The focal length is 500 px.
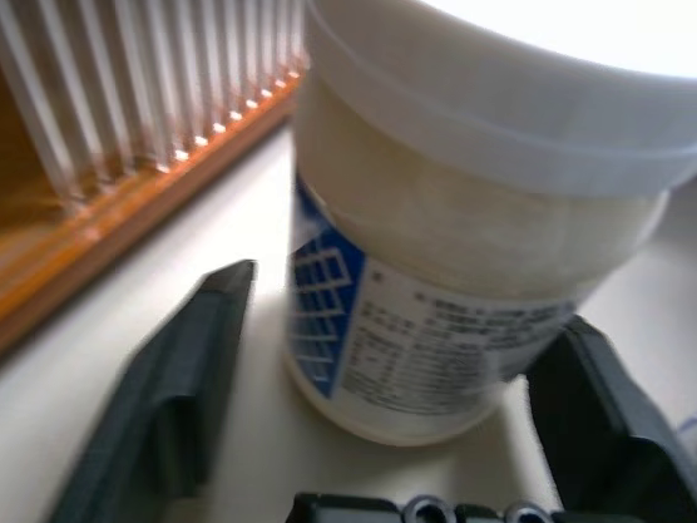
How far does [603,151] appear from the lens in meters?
0.052

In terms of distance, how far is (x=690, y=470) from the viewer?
0.067 m

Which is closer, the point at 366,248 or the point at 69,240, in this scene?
the point at 366,248

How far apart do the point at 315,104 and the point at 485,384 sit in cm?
5.6

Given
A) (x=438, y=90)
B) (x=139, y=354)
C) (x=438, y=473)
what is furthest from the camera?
(x=438, y=473)

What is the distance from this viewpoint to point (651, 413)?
2.89 inches

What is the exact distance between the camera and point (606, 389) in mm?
76

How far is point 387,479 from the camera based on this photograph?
0.104 meters

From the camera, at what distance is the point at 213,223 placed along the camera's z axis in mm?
154

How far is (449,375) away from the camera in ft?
0.271

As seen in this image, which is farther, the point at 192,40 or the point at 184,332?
the point at 192,40

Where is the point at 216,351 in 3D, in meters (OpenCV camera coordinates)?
(-0.021, 0.015, 0.080)

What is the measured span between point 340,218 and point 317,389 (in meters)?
0.043

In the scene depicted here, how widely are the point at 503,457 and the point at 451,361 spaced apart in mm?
44

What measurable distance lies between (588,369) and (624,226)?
2.7cm

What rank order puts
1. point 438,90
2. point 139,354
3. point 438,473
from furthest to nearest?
point 438,473 → point 139,354 → point 438,90

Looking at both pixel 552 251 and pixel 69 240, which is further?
pixel 69 240

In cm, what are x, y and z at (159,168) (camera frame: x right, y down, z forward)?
(-5.4, -2.7, 14.3)

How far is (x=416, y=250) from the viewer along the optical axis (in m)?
0.063

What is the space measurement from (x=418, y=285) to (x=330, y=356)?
0.029m

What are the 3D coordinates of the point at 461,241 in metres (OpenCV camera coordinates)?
(0.014, -0.002, 0.060)

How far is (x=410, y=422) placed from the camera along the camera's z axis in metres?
0.095
